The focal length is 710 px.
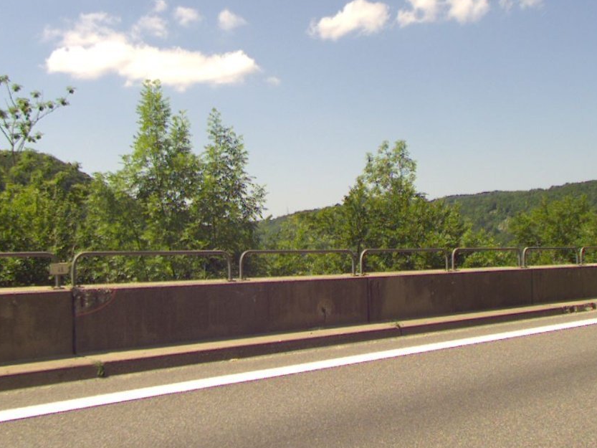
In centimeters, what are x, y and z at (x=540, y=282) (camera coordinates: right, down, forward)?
(485, 114, 1477)

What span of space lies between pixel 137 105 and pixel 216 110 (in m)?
1.85

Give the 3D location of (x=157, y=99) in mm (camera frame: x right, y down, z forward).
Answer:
(-3255, -2764, 16206)

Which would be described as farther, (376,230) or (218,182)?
(376,230)

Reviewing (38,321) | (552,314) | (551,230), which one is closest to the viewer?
(38,321)

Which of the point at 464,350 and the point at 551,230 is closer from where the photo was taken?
the point at 464,350

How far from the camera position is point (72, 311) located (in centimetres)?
772

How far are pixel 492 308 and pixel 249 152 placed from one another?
6769mm

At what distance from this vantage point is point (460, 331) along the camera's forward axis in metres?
11.1

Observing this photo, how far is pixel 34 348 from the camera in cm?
742

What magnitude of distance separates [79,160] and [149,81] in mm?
6277

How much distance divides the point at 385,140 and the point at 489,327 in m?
22.9

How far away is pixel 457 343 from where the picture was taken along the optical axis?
32.6 feet

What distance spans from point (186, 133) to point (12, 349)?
1013 centimetres

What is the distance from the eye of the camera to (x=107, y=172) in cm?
1506

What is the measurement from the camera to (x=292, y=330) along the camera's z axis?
993 centimetres

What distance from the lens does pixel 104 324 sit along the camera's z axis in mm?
8009

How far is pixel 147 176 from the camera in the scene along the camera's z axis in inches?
642

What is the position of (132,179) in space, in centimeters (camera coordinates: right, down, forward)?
(-373, -95, 1572)

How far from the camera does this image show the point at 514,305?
13.7 m

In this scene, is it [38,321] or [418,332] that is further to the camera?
[418,332]

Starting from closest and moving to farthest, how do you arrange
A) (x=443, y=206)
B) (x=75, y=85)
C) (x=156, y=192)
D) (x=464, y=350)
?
(x=464, y=350)
(x=156, y=192)
(x=75, y=85)
(x=443, y=206)

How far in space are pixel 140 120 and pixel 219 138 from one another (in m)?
1.92
